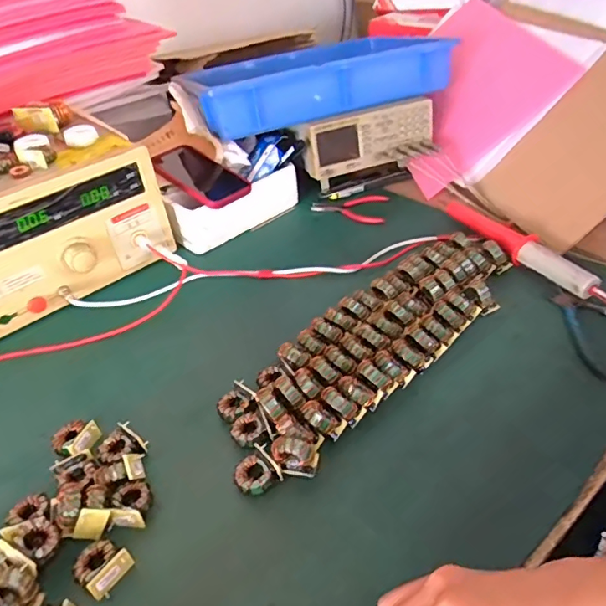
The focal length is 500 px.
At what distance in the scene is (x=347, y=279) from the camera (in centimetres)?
65.7

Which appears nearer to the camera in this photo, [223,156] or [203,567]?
[203,567]

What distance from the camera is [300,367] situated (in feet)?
1.715

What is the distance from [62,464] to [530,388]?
449 millimetres

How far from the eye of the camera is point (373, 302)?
1.927ft

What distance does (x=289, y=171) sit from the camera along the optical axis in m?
0.806

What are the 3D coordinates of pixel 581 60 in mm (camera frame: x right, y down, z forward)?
(408, -355, 740)

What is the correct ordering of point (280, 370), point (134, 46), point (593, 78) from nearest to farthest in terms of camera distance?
point (280, 370), point (593, 78), point (134, 46)

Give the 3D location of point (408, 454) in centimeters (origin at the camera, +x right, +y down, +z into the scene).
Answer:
(9.6, 13.6, 45.2)

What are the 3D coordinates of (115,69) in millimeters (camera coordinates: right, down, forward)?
(-302, -376, 814)

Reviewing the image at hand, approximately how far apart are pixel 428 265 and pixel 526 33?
0.498m

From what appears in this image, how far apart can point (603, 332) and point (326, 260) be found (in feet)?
1.191

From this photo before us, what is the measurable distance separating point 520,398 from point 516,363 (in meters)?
0.048

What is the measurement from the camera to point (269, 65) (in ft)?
2.979

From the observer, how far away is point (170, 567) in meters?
0.398

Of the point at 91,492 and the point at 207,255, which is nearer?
the point at 91,492

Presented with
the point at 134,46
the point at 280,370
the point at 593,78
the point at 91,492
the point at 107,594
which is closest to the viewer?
the point at 107,594

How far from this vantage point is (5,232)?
57.8 centimetres

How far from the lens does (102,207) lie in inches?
25.32

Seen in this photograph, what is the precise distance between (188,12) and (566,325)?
5.519 ft

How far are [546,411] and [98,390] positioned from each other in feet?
1.532

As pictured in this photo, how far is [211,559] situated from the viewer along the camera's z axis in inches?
15.71
